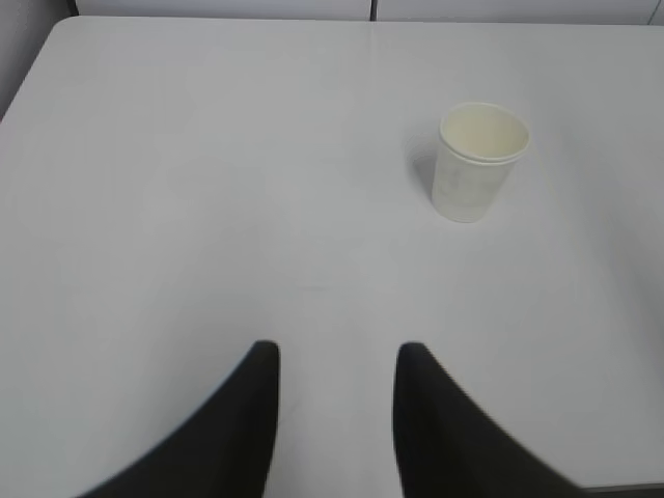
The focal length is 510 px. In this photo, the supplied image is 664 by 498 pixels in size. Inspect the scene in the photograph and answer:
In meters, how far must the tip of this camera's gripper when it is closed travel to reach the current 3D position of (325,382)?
0.244

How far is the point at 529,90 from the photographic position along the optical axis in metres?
0.581

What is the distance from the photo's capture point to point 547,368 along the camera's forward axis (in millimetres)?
366

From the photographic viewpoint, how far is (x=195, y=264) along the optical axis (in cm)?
41.3

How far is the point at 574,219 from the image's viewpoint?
0.458 m

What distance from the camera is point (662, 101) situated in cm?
57.6

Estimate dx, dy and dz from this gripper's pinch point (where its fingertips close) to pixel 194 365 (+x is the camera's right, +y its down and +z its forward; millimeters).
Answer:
(-99, 62, 238)

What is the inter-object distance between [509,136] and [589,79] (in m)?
0.250

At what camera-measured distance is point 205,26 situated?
0.647m

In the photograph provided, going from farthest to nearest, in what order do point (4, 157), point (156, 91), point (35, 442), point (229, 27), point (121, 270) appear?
point (229, 27) → point (156, 91) → point (4, 157) → point (121, 270) → point (35, 442)

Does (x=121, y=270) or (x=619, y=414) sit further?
(x=121, y=270)

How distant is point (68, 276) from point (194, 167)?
0.482ft

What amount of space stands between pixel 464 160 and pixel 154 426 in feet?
0.939

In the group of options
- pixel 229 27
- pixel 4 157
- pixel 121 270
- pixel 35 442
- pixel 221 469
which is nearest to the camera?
pixel 221 469

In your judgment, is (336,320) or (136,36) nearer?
(336,320)

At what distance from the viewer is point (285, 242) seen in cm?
43.1

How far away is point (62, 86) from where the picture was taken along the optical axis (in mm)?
554

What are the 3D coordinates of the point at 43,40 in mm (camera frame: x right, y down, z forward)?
(-357, -236, 637)

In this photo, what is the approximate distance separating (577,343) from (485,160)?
0.151 m

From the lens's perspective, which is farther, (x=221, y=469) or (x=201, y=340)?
(x=201, y=340)

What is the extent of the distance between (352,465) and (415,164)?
0.932ft

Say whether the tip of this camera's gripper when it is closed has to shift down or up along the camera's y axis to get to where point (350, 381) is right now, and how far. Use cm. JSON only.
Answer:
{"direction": "down", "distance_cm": 7.2}

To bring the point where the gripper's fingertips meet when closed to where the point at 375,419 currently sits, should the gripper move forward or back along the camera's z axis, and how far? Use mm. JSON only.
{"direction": "forward", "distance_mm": 218}

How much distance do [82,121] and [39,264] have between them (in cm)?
17.8

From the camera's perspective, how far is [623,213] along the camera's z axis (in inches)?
18.28

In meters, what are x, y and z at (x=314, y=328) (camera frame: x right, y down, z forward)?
(-0.013, 0.072, 0.380)

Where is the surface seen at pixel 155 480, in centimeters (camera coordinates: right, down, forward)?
(-2.3, 3.2, 6.7)
